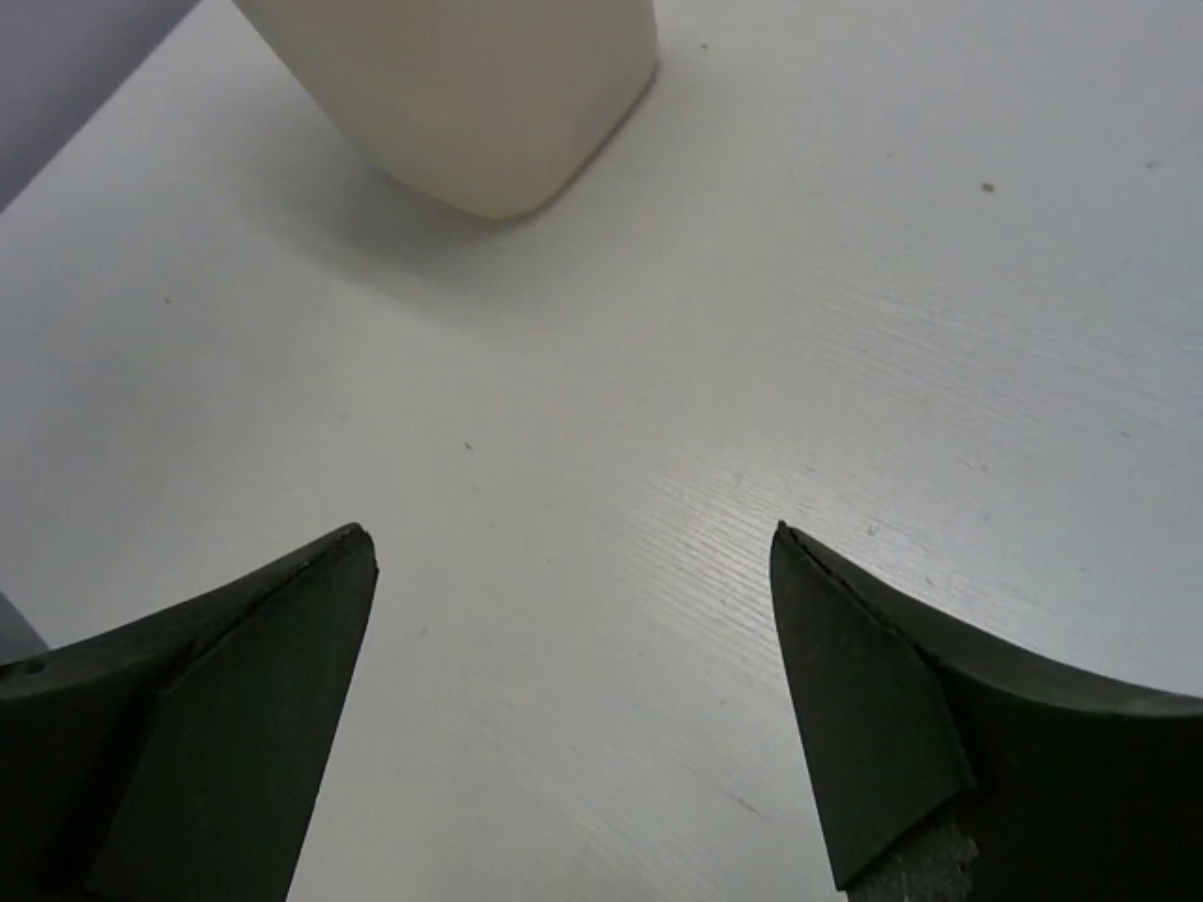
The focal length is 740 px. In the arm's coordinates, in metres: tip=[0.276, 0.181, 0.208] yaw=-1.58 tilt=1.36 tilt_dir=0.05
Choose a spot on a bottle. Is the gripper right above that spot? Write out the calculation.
Bottle: at (478, 102)
Going straight down, the gripper lands at: (705, 694)
Gap right in the image: about -0.086 m
Gap up in the image: about 0.278 m
Image right, in the arm's axes = (cos(yaw), sin(yaw)) = (cos(-1.58), sin(-1.58)) = (-0.009, -1.000)
Image up, in the arm's axes = (-sin(yaw), cos(yaw)) = (1.000, -0.009)
Move = gap right * image right + gap up * image up = -0.086 * (-0.009, -1.000) + 0.278 * (1.000, -0.009) = (0.279, 0.083) m
Target = tip + move = (0.276, 0.181) + (0.279, 0.083) = (0.555, 0.264) m
Distance to move = sqrt(0.279^2 + 0.083^2) = 0.291 m
Lined up (within 0.02 m)? 0.291 >= 0.02, so no
